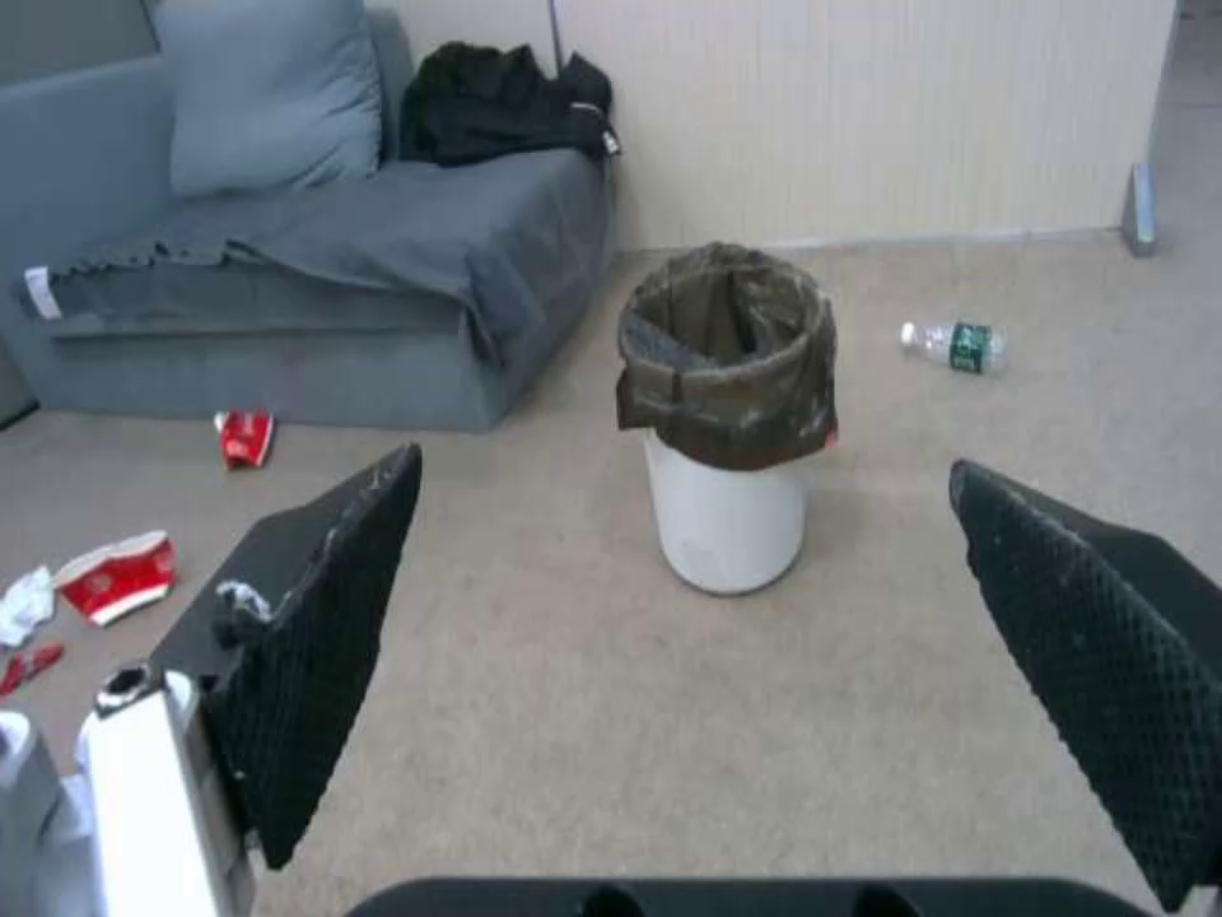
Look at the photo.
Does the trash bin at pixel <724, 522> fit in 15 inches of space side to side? Yes.
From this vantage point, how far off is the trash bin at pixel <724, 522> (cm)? 75.0
